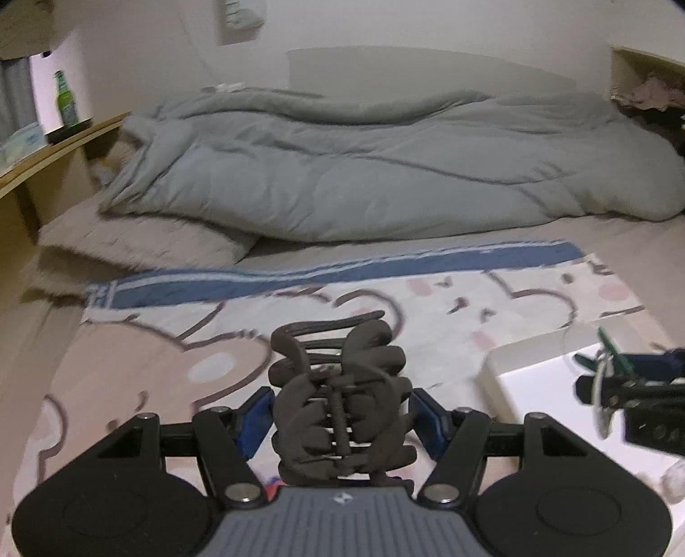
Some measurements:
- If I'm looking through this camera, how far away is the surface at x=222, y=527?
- 0.045 m
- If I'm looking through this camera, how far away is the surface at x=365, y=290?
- 0.502 m
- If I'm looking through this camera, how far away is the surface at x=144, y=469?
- 0.057 m
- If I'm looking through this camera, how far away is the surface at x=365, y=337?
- 0.144 m
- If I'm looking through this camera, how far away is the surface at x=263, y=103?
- 0.756 m
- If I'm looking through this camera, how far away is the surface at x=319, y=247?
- 0.677 m
